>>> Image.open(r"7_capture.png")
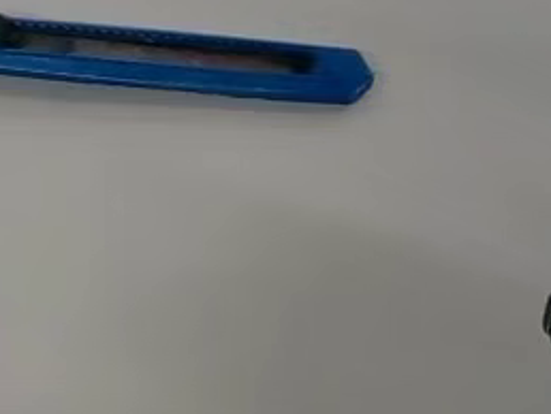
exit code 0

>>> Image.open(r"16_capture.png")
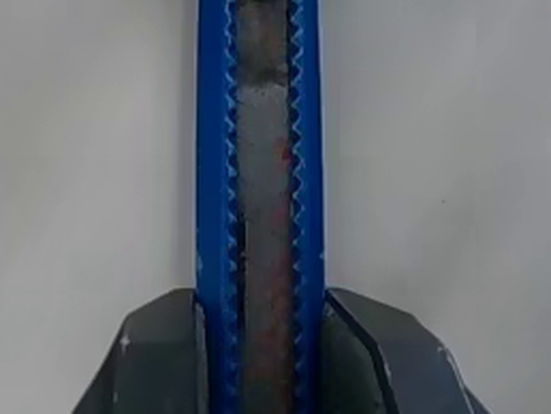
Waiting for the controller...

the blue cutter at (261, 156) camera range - 10.0 cm
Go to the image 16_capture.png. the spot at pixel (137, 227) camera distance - 10.7 cm
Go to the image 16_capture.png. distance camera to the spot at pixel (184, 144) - 11.0 cm
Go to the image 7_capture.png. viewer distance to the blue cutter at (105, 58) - 18.7 cm
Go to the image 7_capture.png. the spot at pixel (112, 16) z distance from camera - 19.8 cm
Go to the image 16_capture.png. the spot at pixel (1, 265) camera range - 10.6 cm
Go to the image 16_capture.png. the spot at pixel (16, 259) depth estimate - 10.6 cm
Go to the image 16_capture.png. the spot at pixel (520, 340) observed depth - 10.4 cm
